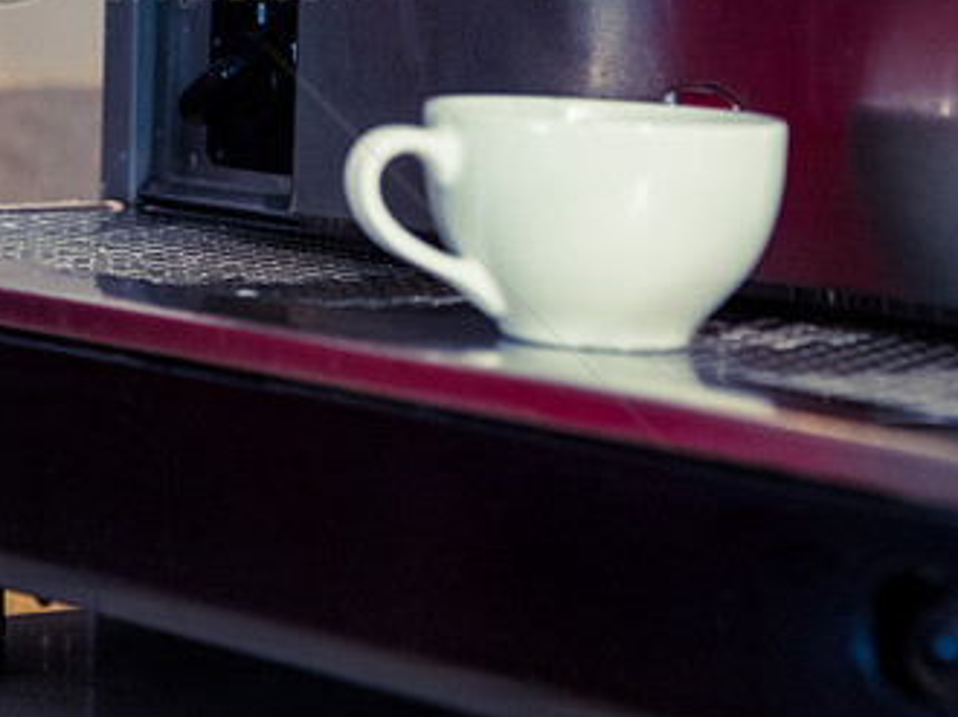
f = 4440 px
I need the actual distance from the white ceramic cup near [584, 207] to the spot at pixel [921, 108], not the on-screen one. -> 111 millimetres
How much distance separates the camera from the white ceramic cup near [584, 207]? -> 1049 millimetres
Distance of the spot at pixel [825, 251] from the lens? -> 1129 millimetres
